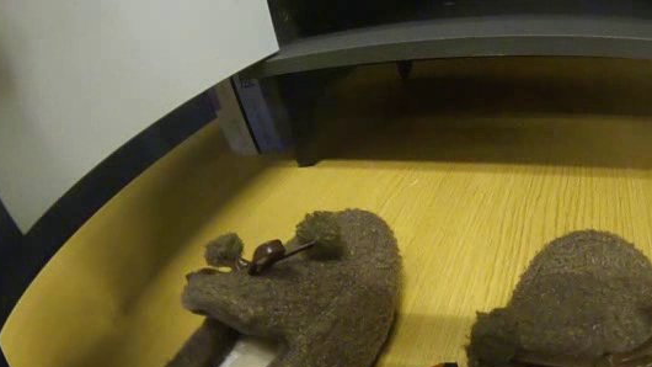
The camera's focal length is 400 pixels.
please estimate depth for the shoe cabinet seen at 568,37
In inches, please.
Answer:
7.1 inches
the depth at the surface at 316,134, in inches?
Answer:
15.7 inches
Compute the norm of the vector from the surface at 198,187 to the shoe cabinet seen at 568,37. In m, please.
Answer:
0.408 metres
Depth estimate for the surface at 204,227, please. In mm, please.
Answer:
367 millimetres
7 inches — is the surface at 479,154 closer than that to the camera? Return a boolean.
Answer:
false
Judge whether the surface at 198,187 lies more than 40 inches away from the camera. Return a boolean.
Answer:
false
